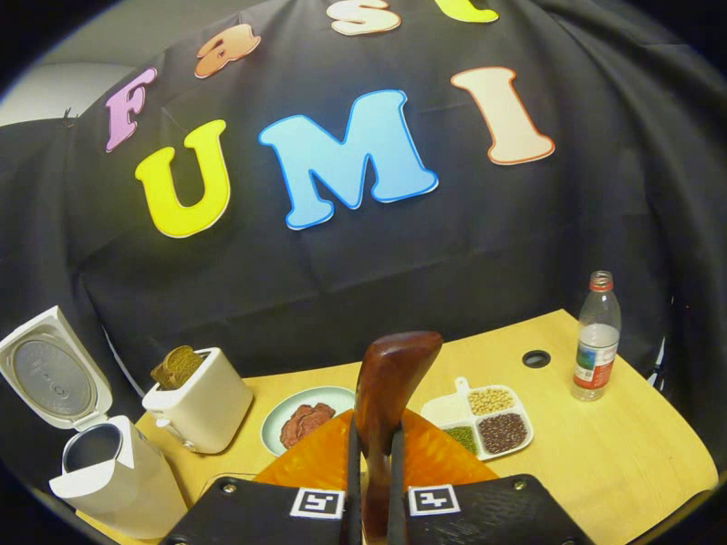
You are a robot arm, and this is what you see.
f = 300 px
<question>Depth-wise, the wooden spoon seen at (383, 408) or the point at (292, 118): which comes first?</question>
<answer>The wooden spoon seen at (383, 408).</answer>
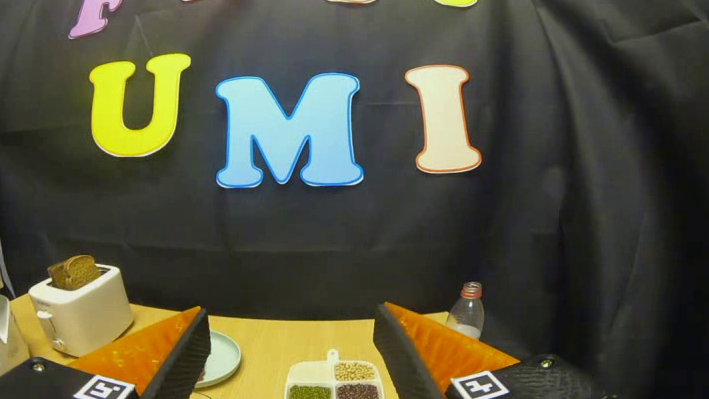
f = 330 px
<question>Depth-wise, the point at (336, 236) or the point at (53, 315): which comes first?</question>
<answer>The point at (53, 315).</answer>
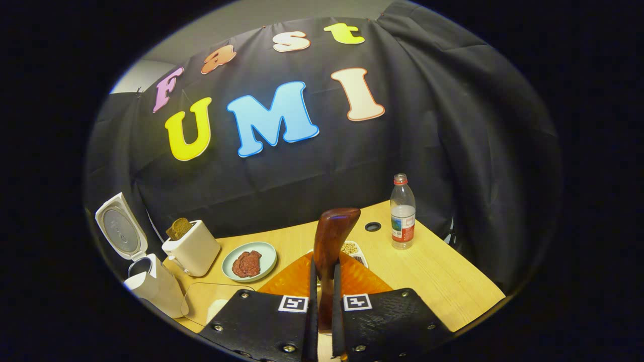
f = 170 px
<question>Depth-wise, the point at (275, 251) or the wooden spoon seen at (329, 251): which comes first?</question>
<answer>The wooden spoon seen at (329, 251).</answer>
